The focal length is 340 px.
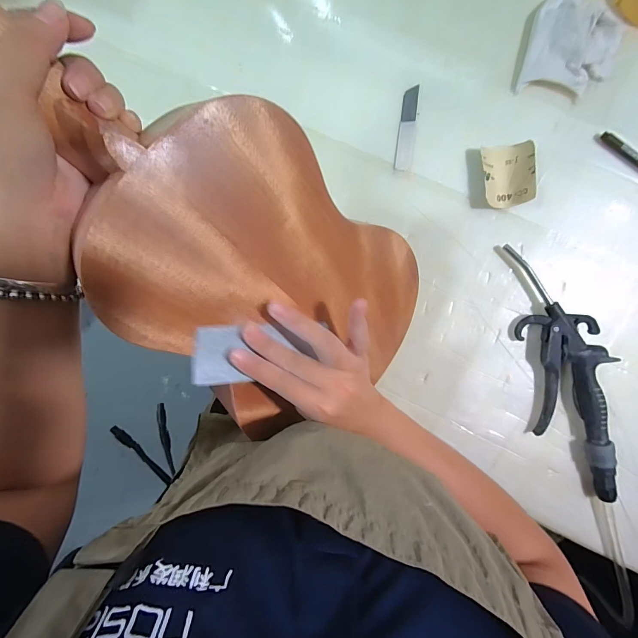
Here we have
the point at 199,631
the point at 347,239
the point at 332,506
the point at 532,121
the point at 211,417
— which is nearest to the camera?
the point at 199,631

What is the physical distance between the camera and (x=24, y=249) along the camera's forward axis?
19.3 centimetres

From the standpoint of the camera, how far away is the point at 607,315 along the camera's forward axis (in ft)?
1.351

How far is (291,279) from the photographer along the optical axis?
0.850 feet

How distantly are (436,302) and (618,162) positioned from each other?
259 mm

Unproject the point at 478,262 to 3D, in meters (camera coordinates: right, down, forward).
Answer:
(0.198, -0.070, 0.422)

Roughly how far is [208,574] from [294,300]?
0.571ft

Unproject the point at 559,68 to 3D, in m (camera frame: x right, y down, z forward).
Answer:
(0.277, -0.289, 0.393)

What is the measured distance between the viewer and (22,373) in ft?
0.698

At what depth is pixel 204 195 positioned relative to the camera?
20.7 centimetres

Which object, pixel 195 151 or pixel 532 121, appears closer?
pixel 195 151

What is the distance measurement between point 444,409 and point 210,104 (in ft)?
1.318

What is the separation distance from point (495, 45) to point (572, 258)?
27.6cm

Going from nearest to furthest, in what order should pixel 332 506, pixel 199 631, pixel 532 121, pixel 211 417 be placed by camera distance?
pixel 199 631 < pixel 332 506 < pixel 211 417 < pixel 532 121

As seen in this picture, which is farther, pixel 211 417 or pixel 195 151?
pixel 211 417

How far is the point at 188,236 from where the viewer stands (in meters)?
0.210

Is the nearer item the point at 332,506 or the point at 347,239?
the point at 332,506

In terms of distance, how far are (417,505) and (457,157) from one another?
395 mm

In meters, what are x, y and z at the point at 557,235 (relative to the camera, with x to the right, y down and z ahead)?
(0.291, -0.102, 0.415)

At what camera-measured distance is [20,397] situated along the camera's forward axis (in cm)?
21.5

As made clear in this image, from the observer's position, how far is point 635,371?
0.410m

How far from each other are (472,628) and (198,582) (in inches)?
5.02

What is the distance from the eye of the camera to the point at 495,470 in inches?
17.09
